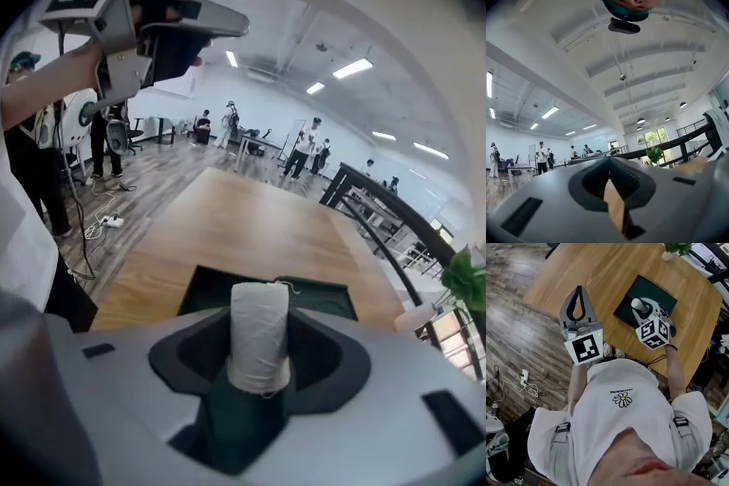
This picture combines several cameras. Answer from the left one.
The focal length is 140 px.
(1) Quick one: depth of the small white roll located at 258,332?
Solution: 9.3 cm
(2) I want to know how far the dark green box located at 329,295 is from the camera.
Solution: 20.6 cm
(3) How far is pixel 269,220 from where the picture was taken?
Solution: 45.3 cm
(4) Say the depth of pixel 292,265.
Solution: 34.2 cm
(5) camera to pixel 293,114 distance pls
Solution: 398.8 cm
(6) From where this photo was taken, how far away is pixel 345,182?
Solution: 91.7 cm
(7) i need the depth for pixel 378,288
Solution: 36.1 cm
